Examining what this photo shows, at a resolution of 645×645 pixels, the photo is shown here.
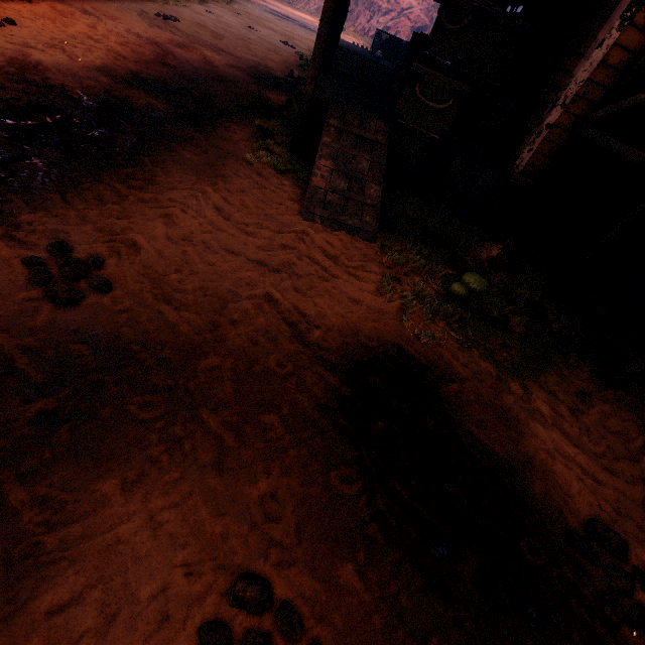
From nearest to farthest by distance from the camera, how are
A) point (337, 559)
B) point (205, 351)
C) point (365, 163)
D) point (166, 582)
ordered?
point (166, 582), point (337, 559), point (205, 351), point (365, 163)

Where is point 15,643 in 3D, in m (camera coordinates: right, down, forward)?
(-1.25, 1.31, 1.31)

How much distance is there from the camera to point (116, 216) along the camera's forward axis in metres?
3.27

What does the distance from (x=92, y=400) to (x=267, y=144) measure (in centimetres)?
516

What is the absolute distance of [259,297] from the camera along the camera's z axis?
3102 millimetres

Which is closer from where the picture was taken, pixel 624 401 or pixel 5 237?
pixel 5 237

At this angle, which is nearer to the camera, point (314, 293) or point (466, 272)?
point (314, 293)

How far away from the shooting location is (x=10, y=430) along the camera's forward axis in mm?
1794

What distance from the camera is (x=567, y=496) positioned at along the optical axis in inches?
104

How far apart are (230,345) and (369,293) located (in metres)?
1.76

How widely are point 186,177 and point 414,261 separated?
3186mm

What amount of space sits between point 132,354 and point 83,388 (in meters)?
0.36

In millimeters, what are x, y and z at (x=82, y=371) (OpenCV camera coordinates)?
(-1587, 323, 2129)

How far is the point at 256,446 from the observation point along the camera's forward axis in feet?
6.99

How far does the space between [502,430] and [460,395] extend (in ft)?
1.48

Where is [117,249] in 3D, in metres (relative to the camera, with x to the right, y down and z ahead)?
(-1.88, -0.67, 2.96)

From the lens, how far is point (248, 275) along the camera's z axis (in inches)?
128

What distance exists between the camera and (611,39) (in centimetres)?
453

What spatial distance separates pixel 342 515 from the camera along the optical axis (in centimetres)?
202

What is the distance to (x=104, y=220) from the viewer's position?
3180 millimetres

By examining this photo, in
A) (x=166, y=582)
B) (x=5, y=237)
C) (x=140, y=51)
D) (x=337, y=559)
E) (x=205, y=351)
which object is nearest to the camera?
(x=166, y=582)

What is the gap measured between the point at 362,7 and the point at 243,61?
40.3 meters

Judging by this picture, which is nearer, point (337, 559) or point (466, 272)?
point (337, 559)
